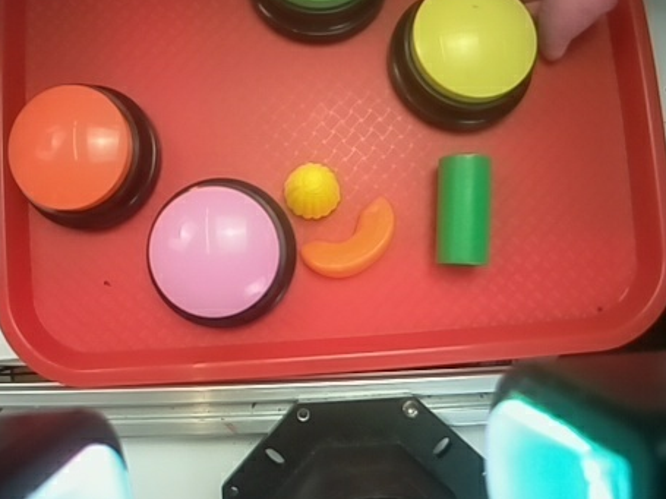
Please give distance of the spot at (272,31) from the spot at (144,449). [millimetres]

Around 265 mm.

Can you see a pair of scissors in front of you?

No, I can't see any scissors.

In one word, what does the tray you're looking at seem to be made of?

Plastic

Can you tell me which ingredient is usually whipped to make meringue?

Egg whites

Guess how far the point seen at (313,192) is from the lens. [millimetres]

Around 274 mm.

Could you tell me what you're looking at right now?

I'm looking down at a red tray holding several colourful round buttons, a green cylinder, a curved orange piece and a small ridged yellow object, with part of a hand at the top right.

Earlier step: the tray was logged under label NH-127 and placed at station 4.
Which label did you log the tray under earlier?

NH-127

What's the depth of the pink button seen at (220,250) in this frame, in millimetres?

Around 254 mm.

